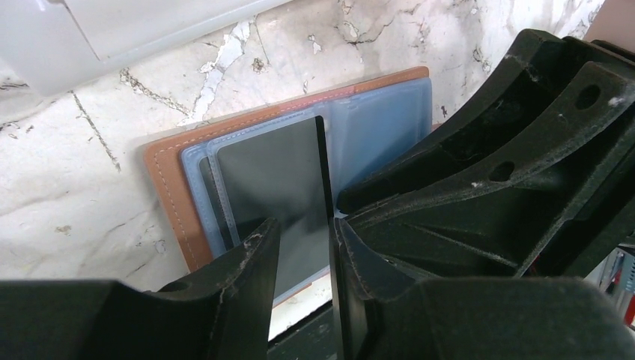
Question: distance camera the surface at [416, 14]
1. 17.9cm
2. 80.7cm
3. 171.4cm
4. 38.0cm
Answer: 1

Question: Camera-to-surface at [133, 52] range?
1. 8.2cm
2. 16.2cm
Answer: 1

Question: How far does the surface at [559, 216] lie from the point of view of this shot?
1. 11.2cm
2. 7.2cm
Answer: 1

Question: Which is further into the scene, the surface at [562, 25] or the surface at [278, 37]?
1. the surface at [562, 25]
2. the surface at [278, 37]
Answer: 1

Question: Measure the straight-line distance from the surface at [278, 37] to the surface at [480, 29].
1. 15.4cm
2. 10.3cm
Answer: 1

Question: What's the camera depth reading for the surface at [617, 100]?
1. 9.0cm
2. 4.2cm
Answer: 1

